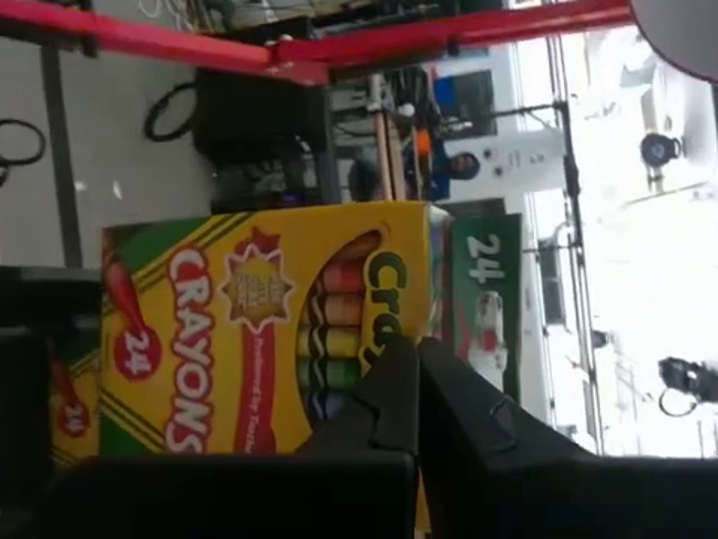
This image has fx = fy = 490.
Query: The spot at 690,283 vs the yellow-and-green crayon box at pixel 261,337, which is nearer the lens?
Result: the yellow-and-green crayon box at pixel 261,337
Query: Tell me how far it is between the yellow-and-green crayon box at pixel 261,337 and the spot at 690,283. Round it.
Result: 3.8 meters
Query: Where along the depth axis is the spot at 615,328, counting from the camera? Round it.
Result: 3.8 meters
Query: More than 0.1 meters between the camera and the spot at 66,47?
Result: yes
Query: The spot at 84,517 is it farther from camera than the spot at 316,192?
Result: no
